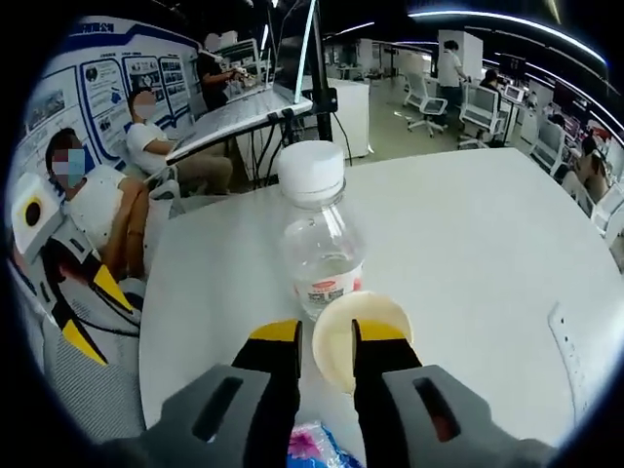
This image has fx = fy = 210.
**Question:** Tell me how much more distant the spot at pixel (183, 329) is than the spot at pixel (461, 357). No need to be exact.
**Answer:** 0.05 m.

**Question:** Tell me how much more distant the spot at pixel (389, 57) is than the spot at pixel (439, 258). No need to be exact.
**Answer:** 3.00 m.

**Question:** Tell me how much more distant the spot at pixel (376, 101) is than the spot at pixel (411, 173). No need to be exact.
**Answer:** 3.08 m.

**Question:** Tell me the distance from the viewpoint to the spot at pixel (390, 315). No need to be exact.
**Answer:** 0.13 m.

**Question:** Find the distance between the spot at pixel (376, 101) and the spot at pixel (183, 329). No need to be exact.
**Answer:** 4.41 m.

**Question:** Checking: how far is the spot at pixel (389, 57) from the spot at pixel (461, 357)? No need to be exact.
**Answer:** 5.22 m.

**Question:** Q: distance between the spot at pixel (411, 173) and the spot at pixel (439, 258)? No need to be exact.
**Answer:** 0.22 m.

